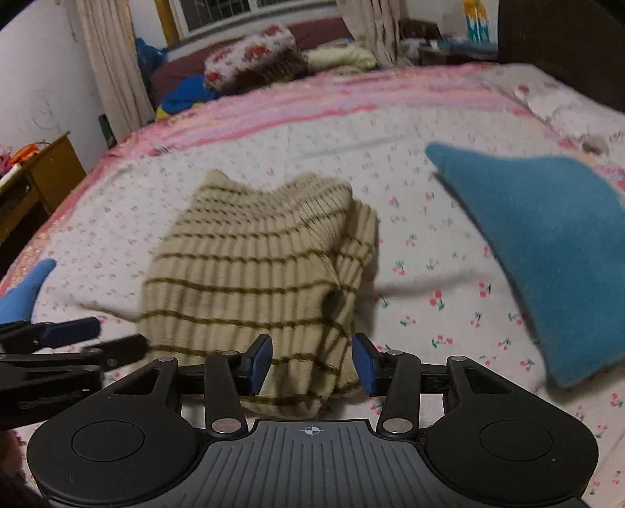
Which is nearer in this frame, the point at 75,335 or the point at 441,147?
the point at 75,335

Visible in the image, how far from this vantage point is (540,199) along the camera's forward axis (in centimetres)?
18.4

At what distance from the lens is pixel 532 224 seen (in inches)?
6.98

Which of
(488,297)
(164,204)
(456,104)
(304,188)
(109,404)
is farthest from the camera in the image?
(456,104)

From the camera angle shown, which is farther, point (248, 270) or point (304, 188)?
point (304, 188)

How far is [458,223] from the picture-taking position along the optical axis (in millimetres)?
277

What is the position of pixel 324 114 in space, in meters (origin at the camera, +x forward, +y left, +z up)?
(0.605, -0.025, 0.360)

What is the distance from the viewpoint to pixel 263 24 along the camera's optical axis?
1.549 meters

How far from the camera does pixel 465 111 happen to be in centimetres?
54.3

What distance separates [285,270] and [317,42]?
6.543 ft

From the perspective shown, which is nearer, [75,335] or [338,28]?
[75,335]

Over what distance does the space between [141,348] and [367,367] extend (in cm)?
13.4

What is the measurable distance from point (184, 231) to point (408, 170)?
299mm

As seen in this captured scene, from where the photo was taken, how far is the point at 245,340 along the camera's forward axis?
0.186 meters

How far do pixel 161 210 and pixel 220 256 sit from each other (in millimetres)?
289

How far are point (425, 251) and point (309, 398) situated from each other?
17.1 cm

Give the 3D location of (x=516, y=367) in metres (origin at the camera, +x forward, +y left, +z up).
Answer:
(0.164, -0.147, -0.070)

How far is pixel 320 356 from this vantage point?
0.579 feet

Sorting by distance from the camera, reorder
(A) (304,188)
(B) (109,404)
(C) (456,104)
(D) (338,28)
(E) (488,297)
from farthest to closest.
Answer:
(D) (338,28), (C) (456,104), (A) (304,188), (E) (488,297), (B) (109,404)

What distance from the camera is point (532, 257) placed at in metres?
0.172

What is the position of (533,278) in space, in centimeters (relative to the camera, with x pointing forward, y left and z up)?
(17.2, -16.3, -0.6)

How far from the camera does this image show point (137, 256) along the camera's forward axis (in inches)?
13.47

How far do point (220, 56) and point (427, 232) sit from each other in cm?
174.7
